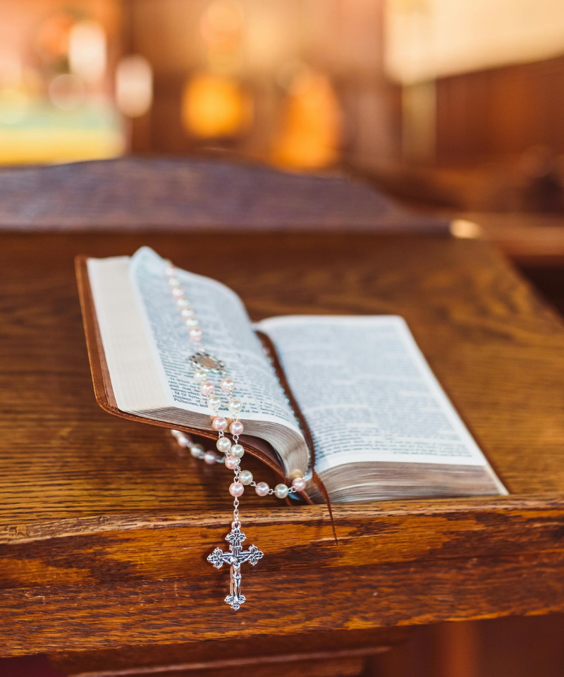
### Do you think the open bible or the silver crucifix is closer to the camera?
silver crucifix

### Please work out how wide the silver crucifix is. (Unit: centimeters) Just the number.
2.5

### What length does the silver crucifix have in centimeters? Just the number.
4.6

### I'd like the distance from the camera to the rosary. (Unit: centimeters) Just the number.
54.4

